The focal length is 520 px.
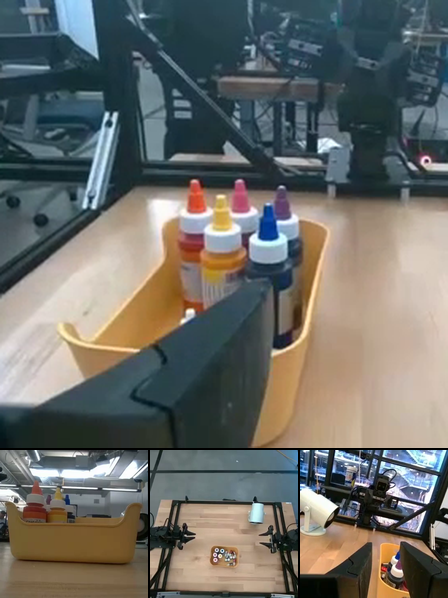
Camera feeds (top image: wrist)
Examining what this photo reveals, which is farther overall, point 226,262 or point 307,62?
point 307,62

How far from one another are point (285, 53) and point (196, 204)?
257 mm

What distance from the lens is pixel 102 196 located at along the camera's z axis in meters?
0.75

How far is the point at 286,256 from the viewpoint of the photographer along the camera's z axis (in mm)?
366

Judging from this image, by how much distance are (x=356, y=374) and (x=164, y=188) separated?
0.51 meters

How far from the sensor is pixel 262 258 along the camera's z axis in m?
0.36

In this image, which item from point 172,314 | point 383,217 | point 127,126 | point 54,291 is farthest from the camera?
point 127,126

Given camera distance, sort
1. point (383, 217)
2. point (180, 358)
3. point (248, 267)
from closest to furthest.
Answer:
1. point (180, 358)
2. point (248, 267)
3. point (383, 217)

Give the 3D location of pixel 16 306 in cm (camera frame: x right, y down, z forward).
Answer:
(-18.2, 7.4, 51.3)

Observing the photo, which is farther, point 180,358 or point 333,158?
point 333,158

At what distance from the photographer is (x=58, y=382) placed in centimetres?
40.0

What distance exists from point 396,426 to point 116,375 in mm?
301

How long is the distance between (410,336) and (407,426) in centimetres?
10.7

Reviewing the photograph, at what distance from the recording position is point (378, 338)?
412mm

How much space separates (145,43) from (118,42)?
0.123ft

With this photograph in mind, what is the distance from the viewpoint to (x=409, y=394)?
34.7 cm

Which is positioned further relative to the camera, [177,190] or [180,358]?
[177,190]

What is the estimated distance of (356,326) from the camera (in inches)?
17.01

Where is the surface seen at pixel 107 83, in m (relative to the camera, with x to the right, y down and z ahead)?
(-0.160, -0.200, 0.785)

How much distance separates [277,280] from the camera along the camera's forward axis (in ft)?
1.21

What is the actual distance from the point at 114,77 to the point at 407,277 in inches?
20.01

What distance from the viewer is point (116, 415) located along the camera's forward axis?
0.193 ft

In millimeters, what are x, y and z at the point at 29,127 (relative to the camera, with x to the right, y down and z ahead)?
(-1058, -537, 3180)
